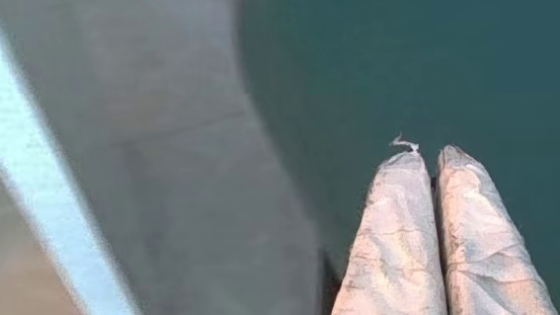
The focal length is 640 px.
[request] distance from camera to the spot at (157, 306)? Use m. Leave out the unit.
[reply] 0.879
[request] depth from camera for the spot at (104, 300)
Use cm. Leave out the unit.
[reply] 61.3
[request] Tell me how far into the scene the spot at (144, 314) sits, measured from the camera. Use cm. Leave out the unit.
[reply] 68.8
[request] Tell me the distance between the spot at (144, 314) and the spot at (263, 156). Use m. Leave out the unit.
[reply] 0.510
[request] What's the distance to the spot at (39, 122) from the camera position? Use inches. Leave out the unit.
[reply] 19.0
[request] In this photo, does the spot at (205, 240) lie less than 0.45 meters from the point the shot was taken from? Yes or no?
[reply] No.
